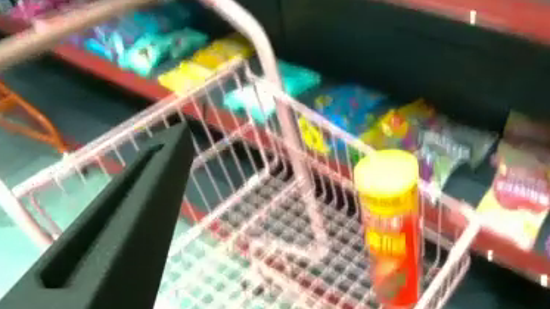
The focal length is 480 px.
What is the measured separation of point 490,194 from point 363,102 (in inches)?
13.79

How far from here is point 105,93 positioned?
2033mm

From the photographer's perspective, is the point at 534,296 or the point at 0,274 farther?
the point at 0,274

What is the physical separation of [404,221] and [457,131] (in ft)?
1.755

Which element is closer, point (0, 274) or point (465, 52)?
point (465, 52)

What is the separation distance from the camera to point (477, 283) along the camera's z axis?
1113mm

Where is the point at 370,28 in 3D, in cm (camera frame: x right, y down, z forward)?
(21.6, -27.9, 104.8)

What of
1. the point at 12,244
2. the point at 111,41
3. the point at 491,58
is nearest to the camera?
the point at 491,58

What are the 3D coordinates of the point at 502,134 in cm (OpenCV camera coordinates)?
(48.9, -4.3, 97.2)

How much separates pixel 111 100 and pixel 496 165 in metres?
1.554

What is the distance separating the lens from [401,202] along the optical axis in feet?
1.568

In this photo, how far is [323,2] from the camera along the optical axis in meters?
1.091

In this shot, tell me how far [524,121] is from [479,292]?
44.0 cm

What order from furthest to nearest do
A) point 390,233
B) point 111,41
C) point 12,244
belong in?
1. point 12,244
2. point 111,41
3. point 390,233

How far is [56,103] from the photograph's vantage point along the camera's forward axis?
2.055 m

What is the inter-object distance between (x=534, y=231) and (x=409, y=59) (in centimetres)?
46.2

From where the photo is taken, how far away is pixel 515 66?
867 mm

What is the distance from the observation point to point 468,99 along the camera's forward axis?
989 millimetres

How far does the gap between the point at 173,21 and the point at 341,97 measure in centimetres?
57.1

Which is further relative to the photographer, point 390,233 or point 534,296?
point 534,296

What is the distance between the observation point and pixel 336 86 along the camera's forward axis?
1.106 m

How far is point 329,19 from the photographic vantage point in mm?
1110

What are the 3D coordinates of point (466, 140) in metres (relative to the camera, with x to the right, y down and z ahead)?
(0.391, -0.029, 0.930)
